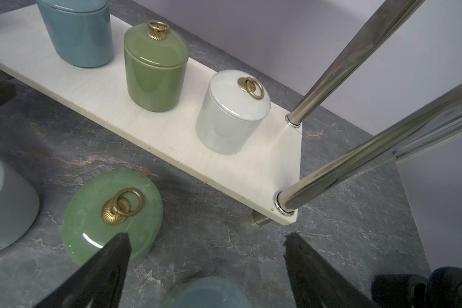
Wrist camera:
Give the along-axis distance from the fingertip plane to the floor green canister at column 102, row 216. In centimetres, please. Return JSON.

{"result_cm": 4.3}

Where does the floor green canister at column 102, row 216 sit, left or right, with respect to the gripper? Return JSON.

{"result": "left"}

